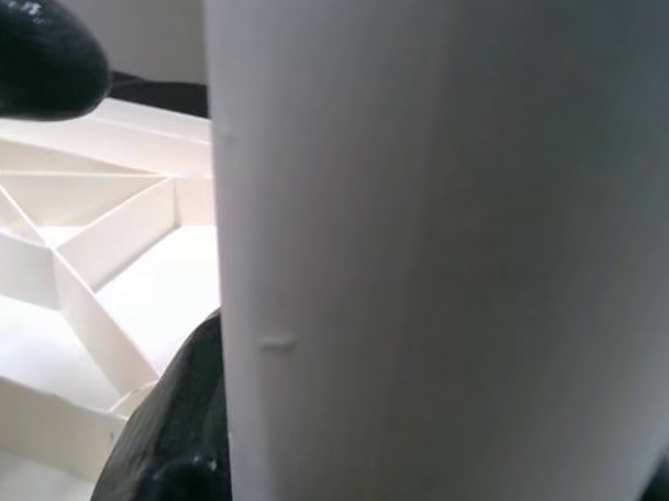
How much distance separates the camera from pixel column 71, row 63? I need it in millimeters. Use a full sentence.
Relative to the camera, pixel column 71, row 63 sits at a depth of 83 mm.

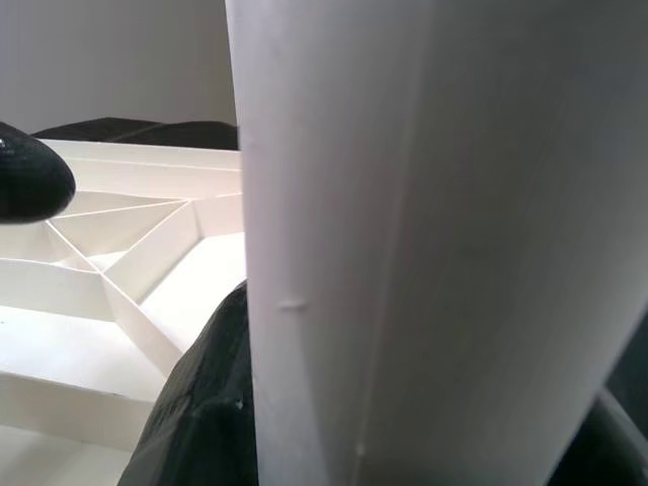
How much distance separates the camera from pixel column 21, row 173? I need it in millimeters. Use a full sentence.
Relative to the camera, pixel column 21, row 173 sits at a depth of 85 mm.

